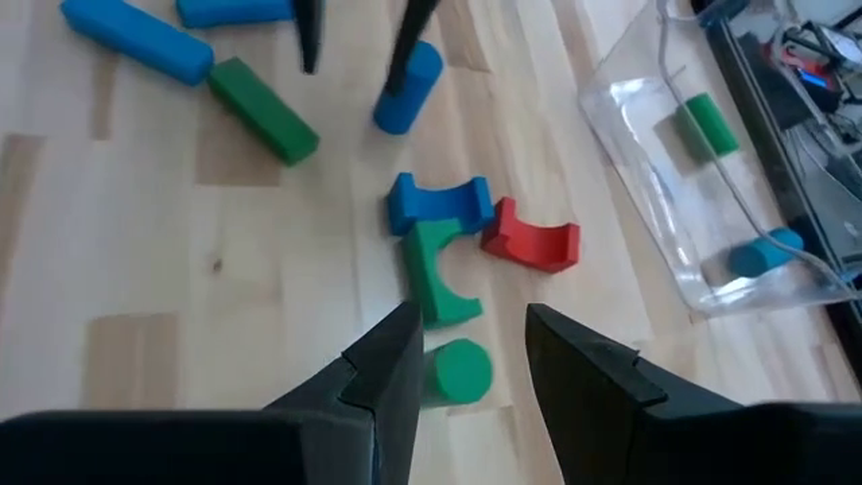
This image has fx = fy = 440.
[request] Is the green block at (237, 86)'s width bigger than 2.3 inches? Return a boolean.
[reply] False
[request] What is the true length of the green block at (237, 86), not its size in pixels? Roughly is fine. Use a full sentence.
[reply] Physically, the green block at (237, 86) is about 3 inches in length.
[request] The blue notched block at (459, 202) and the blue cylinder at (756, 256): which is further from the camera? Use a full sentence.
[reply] Comparing the blue cylinder at (756, 256) and the blue notched block at (459, 202), the more distant object is the blue cylinder.
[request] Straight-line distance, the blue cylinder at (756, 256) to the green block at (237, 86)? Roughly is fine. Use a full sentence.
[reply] The segment joining the blue cylinder at (756, 256) and the green block at (237, 86) has a length of 16 inches.
